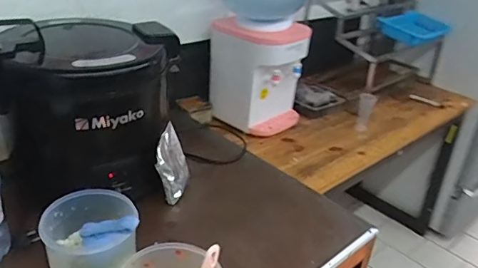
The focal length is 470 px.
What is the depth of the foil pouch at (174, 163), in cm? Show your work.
Edges: (169, 121), (173, 205)
Real span: about 20.4 cm
Apparent span = sqrt((173 - 169)^2 + (205 - 121)^2) = 84 px
Depth = focal length * real span / apparent span = 470 * 20.4 / 84 = 114.1 cm
